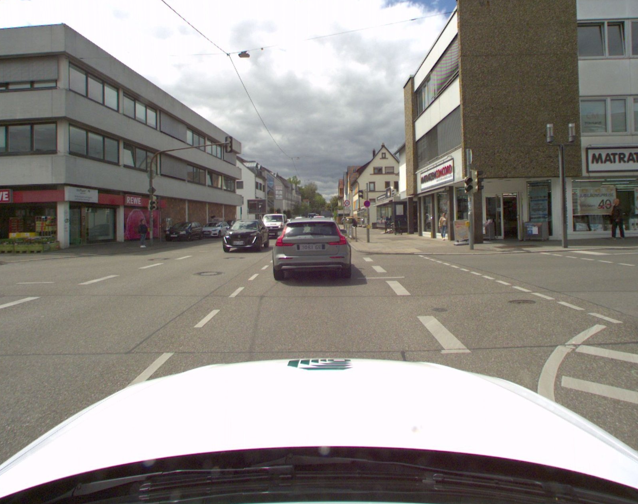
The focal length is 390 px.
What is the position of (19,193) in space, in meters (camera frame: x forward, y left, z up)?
(21.08, 16.78, 3.28)

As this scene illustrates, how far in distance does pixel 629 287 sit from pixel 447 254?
709 centimetres

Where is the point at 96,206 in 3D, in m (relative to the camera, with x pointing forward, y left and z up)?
(24.07, 14.10, 2.91)

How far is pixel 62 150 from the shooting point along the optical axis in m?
21.0

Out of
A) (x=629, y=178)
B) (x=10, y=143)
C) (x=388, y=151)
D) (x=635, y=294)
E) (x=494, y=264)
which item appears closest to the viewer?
(x=635, y=294)

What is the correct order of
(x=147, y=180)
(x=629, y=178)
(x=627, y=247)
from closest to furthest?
1. (x=627, y=247)
2. (x=629, y=178)
3. (x=147, y=180)

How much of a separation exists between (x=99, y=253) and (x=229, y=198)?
29314 mm

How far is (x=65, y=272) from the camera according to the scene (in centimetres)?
1175

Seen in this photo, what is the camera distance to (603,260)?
10850 millimetres

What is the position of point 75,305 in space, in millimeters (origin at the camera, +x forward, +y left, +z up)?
(6862, 4291, -916)

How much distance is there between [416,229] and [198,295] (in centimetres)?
2852

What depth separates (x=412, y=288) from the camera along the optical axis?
7876 millimetres

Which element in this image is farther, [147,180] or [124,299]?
[147,180]

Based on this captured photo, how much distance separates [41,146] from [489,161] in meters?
28.4

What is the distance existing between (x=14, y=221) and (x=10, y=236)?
100cm

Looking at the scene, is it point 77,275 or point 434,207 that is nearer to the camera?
point 77,275

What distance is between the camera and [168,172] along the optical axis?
108 ft

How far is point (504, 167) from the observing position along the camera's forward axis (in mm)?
16449

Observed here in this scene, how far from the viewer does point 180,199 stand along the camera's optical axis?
1398 inches

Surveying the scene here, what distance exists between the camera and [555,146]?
16.4 meters

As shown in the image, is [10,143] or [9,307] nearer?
[9,307]

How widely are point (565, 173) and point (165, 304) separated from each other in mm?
16947

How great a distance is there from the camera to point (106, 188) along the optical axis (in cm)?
2394
